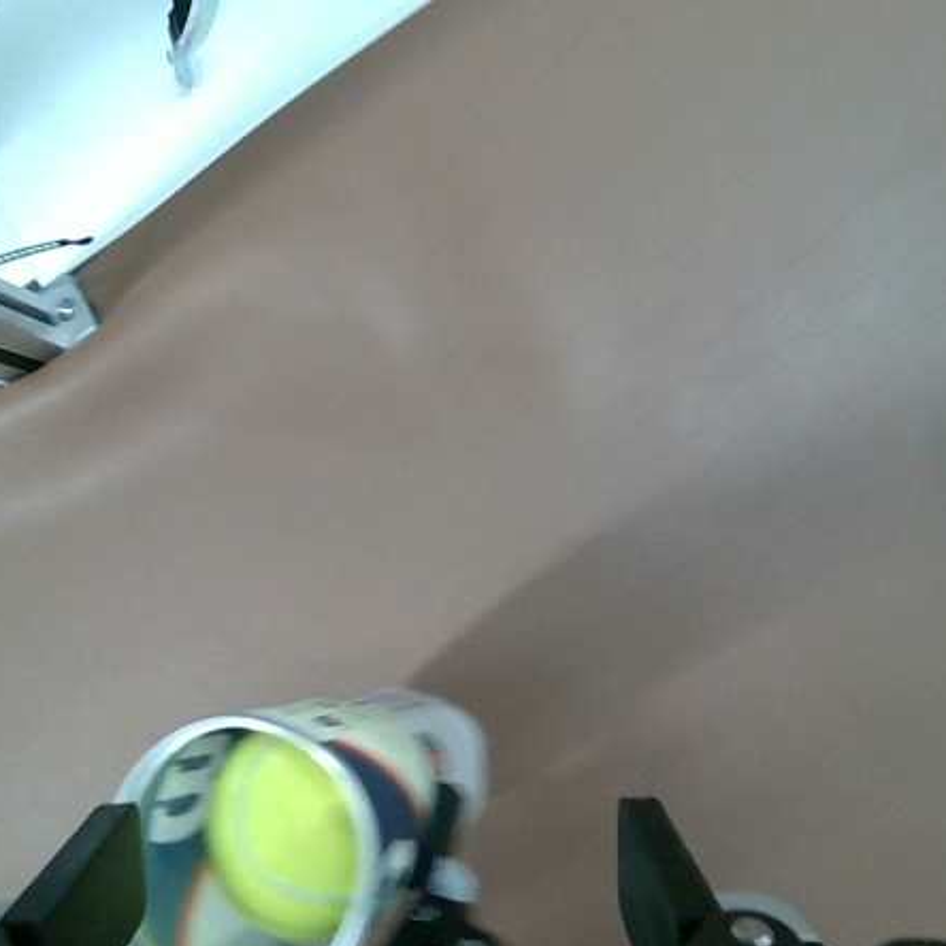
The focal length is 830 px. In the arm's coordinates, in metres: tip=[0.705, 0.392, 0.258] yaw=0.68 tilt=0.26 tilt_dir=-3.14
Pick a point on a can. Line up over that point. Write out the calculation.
Can: pixel (412, 746)
Going straight down, the gripper lands at: (513, 653)
Error right in the image ≈ -0.020 m
Error up in the image ≈ -0.013 m
Image right, in the arm's axes = (cos(yaw), sin(yaw)) = (cos(0.68), sin(0.68)) = (0.778, 0.629)
Image up, in the arm's axes = (-sin(yaw), cos(yaw)) = (-0.629, 0.778)
Move = error right · image right + error up · image up = -0.020 · (0.778, 0.629) + (-0.013) · (-0.629, 0.778) = (-0.007, -0.023) m
New position = tip + move = (0.705, 0.392) + (-0.007, -0.023) = (0.698, 0.369) m
Distance to move = √((-0.007)² + (-0.023)²) = 0.024 m
Lined up before moving (within 0.02 m)? 0.024 ≥ 0.02, so no
